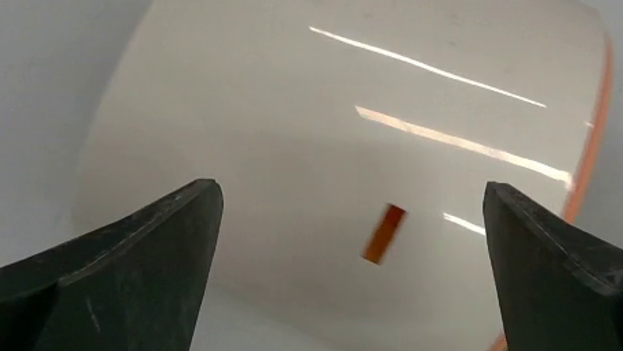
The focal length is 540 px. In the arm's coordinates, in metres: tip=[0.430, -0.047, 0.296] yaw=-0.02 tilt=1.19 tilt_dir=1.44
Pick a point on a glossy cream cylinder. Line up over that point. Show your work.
Glossy cream cylinder: at (340, 74)
Going straight down, the gripper lands at: (324, 212)
Gap right in the image ≈ 0.002 m
Gap up in the image ≈ 0.046 m
Image right, in the arm's axes = (cos(yaw), sin(yaw)) = (cos(-0.02), sin(-0.02)) = (1.000, -0.020)
Image up, in the arm's axes = (-sin(yaw), cos(yaw)) = (0.020, 1.000)
Move = gap right × image right + gap up × image up = 0.002 × (1.000, -0.020) + 0.046 × (0.020, 1.000) = (0.003, 0.046) m
Goal = tip + move = (0.430, -0.047) + (0.003, 0.046) = (0.433, -0.001) m
Distance to move = √(0.003² + 0.046²) = 0.046 m
Lined up before the move (within 0.02 m)? 0.046 ≥ 0.02, so no
